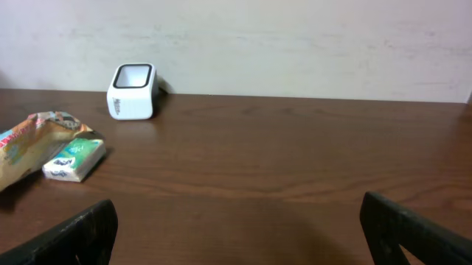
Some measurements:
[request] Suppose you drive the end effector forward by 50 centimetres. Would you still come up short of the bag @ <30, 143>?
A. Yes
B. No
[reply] B
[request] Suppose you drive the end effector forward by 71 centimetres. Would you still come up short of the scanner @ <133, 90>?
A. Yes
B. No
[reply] B
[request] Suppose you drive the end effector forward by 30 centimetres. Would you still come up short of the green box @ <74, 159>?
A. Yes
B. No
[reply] B
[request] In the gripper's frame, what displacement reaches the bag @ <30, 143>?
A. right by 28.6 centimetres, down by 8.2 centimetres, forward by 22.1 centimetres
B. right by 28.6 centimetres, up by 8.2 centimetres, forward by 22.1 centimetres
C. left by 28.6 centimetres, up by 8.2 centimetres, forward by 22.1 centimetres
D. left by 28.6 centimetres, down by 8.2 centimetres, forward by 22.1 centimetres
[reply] D
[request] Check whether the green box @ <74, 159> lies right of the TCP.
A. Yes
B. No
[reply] B
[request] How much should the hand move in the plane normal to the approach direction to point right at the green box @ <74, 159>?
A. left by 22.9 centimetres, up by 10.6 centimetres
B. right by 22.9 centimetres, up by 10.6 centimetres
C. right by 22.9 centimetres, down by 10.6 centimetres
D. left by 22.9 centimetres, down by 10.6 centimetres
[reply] D
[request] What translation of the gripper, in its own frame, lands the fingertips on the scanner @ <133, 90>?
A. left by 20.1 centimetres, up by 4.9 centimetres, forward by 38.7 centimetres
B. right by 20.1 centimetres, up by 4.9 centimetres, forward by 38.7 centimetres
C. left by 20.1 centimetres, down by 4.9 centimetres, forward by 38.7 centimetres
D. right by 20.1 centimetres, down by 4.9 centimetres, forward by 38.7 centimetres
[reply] C
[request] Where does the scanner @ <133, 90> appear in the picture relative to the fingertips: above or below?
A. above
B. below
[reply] A
